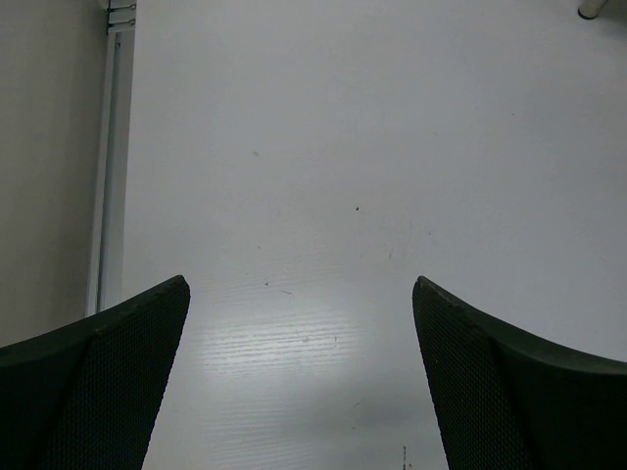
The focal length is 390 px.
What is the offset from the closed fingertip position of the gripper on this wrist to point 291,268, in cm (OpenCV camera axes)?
(-1.7, 1.5, 25.8)

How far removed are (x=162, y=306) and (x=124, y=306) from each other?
0.050ft

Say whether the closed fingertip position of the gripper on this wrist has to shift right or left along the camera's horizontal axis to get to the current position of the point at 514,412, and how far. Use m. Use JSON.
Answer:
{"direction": "right", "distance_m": 0.044}

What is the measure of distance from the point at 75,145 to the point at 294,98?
277 mm

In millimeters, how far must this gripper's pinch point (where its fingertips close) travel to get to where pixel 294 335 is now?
249

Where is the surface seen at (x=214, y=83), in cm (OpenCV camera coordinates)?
(-12.7, -19.8, 48.8)

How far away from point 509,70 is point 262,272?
0.399 metres

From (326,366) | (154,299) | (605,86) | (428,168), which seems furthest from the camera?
(605,86)

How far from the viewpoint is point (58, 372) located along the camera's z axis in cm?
7.4

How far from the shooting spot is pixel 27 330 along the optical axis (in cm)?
36.7

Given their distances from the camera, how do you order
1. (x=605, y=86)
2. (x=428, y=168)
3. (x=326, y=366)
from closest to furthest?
(x=326, y=366) < (x=428, y=168) < (x=605, y=86)

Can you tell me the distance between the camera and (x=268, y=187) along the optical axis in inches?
17.27

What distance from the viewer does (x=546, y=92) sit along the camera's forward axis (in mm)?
471

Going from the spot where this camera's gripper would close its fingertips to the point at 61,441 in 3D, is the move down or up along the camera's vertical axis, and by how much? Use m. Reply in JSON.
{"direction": "down", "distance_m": 0.024}

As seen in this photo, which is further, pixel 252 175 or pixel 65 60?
pixel 65 60

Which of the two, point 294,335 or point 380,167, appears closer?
point 294,335

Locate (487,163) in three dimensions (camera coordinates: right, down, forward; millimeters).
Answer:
(201, -87, 442)

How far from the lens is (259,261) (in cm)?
41.1

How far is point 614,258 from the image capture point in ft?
1.319

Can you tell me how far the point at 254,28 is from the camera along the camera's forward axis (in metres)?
0.516

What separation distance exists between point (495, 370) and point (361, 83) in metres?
0.460

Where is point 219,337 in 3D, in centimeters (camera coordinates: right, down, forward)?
(-9.4, 9.9, 38.7)

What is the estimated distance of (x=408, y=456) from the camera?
13.72 inches

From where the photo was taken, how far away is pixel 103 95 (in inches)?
20.15

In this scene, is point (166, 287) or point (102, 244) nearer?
point (166, 287)

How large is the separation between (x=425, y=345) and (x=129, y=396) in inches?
3.57

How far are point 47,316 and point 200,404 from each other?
188 mm
